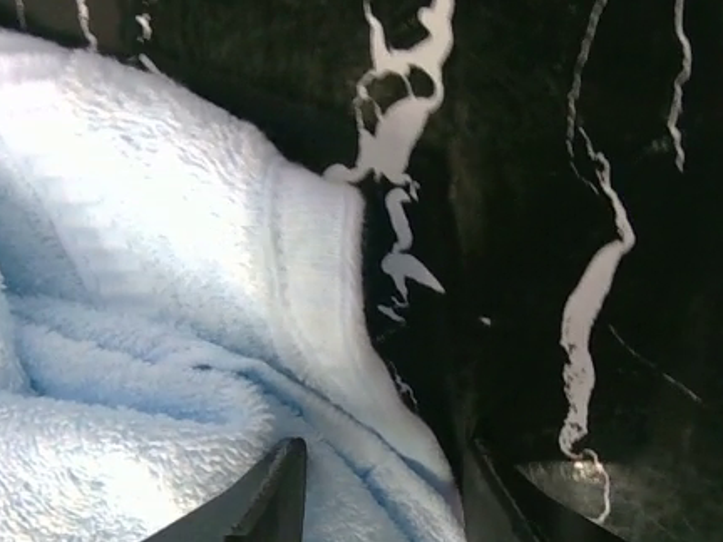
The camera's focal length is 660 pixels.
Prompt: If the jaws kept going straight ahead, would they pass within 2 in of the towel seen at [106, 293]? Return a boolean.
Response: False

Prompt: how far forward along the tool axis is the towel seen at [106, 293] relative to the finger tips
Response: 29 mm

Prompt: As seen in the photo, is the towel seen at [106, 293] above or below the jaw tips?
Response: Above

